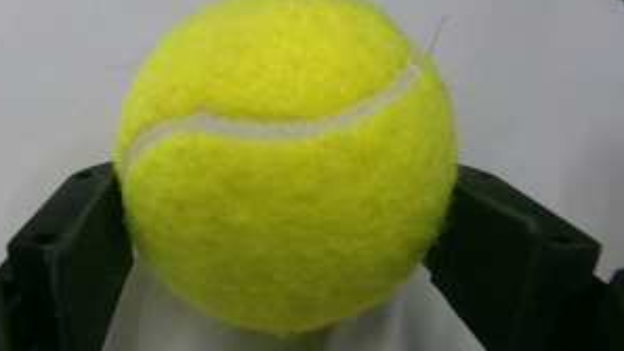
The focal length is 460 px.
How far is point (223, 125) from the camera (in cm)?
6.1
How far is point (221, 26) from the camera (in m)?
0.064
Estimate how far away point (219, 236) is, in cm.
6.3
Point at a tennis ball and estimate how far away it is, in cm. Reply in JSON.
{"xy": [286, 167], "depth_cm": 5.8}
